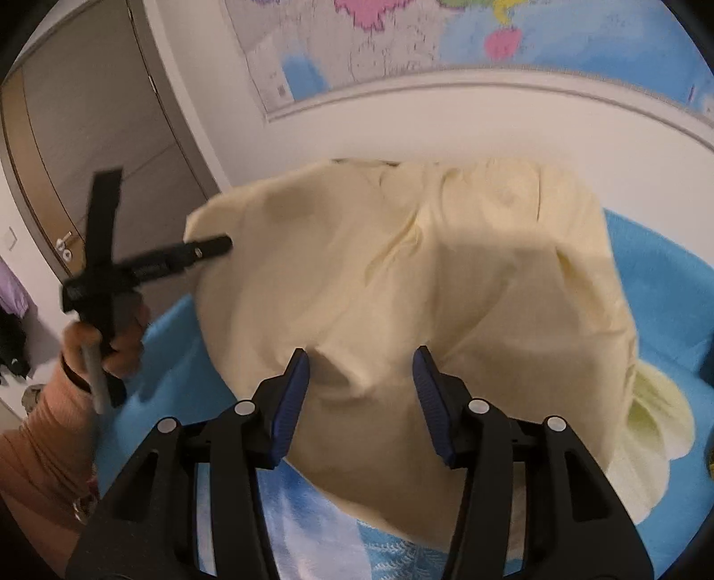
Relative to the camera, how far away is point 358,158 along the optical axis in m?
0.374

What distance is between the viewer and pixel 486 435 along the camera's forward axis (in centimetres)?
6.1

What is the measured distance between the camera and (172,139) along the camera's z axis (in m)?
0.846

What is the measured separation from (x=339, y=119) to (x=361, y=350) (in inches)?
13.89

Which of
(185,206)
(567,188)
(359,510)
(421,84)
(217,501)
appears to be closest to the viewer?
(217,501)

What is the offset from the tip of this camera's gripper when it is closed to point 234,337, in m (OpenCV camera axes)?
(-0.078, -0.010, 0.027)

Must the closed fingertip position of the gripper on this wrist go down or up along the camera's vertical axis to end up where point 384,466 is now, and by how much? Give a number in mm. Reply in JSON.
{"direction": "down", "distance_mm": 31}

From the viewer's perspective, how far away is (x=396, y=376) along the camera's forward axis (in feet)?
0.388

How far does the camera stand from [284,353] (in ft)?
0.449

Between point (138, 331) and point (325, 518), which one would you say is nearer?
point (325, 518)

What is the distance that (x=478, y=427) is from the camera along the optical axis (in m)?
0.067

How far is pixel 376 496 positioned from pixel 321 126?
459mm

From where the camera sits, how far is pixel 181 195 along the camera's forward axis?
989mm

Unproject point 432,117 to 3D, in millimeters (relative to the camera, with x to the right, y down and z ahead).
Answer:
(75, -184, 238)

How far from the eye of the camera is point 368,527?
10.6 cm

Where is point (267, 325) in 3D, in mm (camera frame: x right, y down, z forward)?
(-53, 17, 152)

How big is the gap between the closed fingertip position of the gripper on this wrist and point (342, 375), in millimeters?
12

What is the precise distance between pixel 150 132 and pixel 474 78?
1240 millimetres

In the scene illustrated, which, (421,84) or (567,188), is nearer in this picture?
(567,188)

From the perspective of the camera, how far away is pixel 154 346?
0.266 m

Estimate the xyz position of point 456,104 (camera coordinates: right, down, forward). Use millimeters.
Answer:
(92, -181, 206)

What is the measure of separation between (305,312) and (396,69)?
266 millimetres

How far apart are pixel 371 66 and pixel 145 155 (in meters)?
1.113

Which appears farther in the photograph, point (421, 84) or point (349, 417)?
point (421, 84)

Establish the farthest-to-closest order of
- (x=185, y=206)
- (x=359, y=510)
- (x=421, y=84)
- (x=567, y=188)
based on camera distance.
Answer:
(x=185, y=206), (x=421, y=84), (x=567, y=188), (x=359, y=510)

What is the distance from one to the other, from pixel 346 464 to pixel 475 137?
10.85 inches

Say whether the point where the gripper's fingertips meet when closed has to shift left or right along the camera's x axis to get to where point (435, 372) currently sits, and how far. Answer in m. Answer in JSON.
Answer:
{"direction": "right", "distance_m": 0.026}
